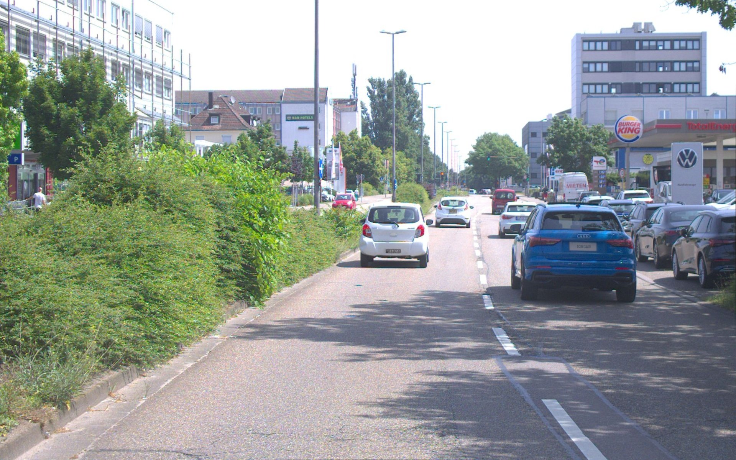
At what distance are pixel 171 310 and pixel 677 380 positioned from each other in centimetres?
474

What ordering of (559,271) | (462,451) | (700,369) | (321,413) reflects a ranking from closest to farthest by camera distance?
(462,451) < (321,413) < (700,369) < (559,271)

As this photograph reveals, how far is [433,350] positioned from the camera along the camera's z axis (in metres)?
14.4

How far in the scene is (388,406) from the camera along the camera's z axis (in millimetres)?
10458

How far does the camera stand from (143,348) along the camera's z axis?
11372mm

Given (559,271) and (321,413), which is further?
(559,271)

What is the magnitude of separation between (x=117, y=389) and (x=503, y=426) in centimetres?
307

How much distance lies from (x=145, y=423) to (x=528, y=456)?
2.80 metres

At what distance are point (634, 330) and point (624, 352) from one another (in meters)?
2.72

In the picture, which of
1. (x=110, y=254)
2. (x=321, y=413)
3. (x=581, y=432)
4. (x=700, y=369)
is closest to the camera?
(x=581, y=432)

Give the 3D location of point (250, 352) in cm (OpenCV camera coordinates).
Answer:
(-122, 134, 1398)

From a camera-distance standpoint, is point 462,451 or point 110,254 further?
point 110,254

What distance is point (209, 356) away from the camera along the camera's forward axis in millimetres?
13532

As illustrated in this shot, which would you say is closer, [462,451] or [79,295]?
[462,451]

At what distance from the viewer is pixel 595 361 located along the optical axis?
13637mm

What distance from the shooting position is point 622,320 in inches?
726

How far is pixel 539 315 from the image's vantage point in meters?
19.2

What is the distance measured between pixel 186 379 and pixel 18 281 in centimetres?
234

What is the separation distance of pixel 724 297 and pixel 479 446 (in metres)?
15.3

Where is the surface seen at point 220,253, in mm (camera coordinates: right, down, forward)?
(-1636, 314, 14797)

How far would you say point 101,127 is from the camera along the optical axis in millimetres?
53334

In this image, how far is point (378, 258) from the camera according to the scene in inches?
1198

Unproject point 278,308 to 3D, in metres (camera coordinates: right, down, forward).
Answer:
(-1.30, 1.23, 19.64)
